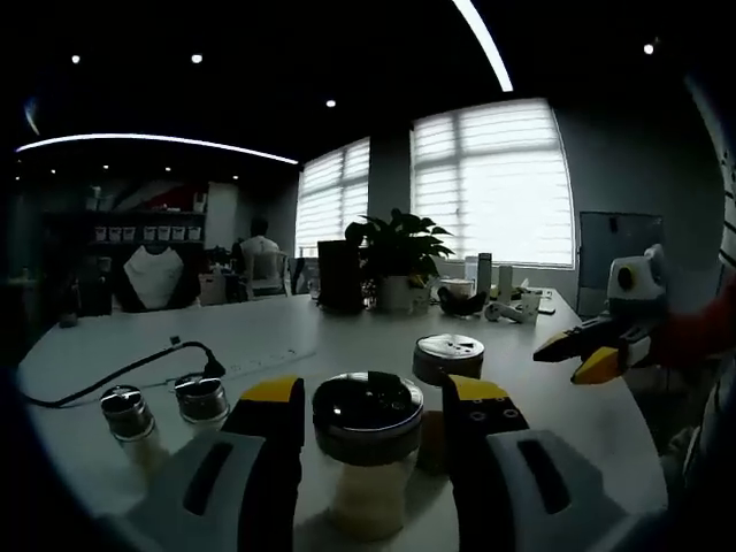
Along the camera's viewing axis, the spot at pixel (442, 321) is 70 cm out.
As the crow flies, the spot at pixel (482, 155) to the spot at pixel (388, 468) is 267 cm.
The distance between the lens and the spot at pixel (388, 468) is 8 cm.
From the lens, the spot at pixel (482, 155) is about 213 cm away.
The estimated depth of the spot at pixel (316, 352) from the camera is 45 cm.
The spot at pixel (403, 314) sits 79 cm from the camera.
